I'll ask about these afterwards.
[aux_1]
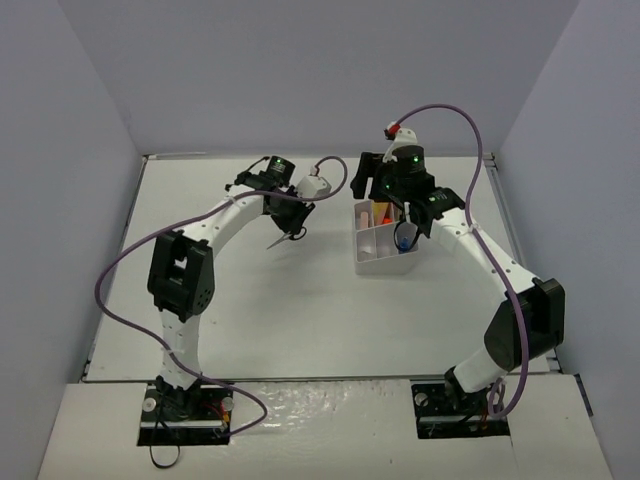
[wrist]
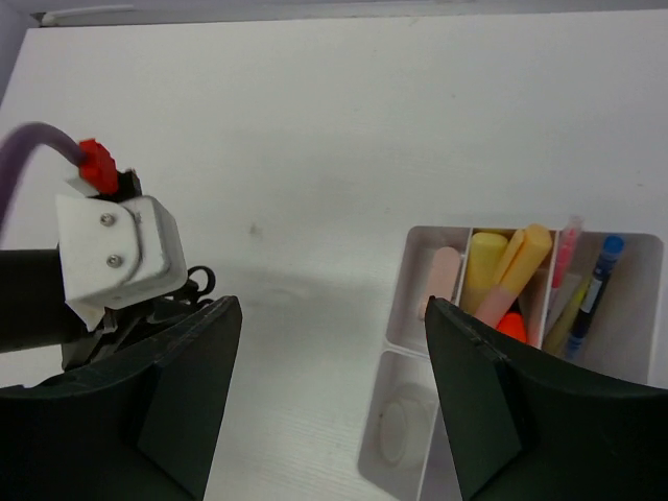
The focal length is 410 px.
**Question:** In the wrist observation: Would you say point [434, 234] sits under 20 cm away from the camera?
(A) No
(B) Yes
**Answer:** A

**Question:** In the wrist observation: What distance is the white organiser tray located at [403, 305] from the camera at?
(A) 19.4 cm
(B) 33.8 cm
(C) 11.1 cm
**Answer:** B

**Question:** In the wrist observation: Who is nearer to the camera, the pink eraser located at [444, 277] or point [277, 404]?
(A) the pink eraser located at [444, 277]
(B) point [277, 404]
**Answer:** A

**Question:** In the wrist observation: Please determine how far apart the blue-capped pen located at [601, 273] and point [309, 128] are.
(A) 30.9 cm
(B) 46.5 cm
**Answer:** A

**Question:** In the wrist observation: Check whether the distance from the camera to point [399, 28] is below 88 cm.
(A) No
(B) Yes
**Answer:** B

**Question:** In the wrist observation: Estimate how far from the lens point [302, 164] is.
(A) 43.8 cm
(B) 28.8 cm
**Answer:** A

